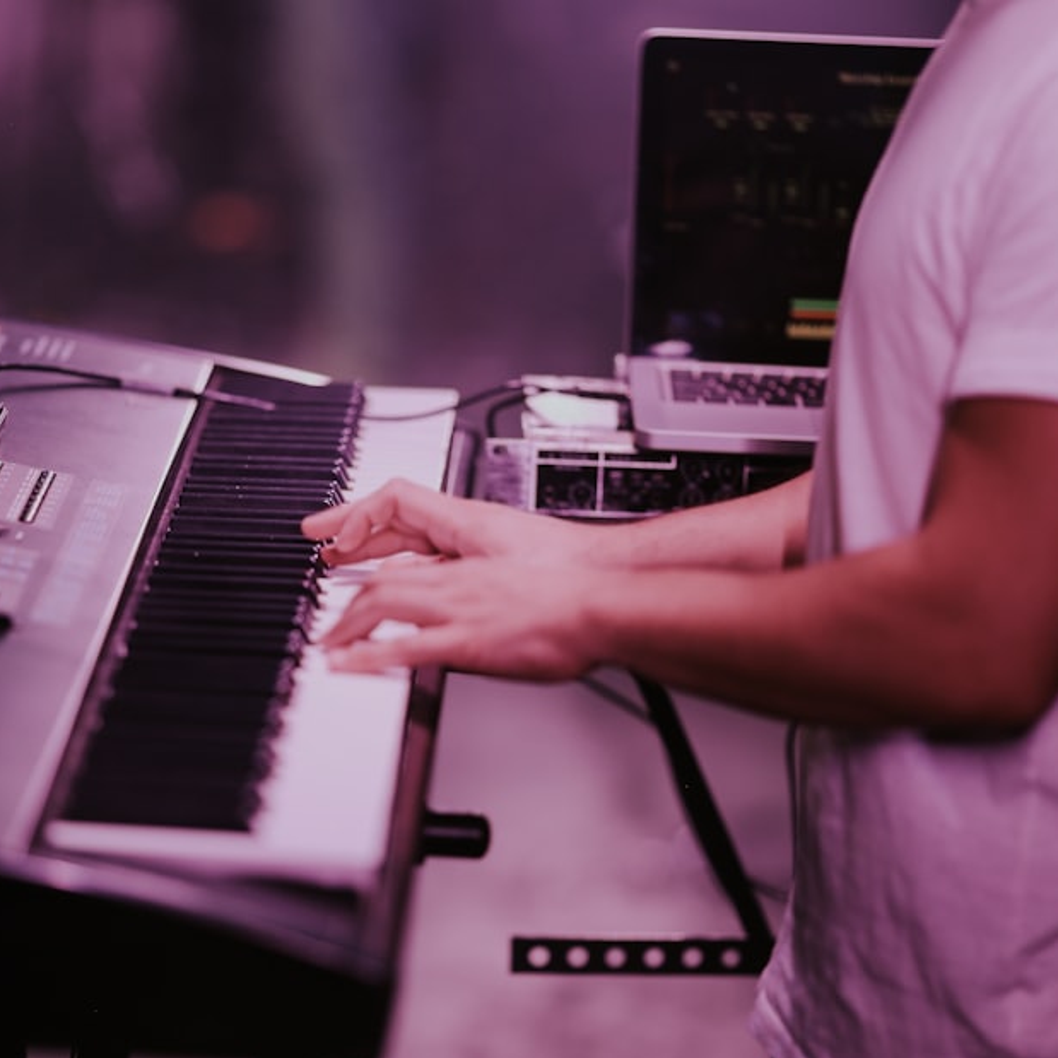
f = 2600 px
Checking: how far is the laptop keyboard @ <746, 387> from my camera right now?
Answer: Roughly 1.72 meters from the viewpoint.
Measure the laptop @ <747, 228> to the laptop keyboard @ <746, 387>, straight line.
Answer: Estimated: 0.16 meters.
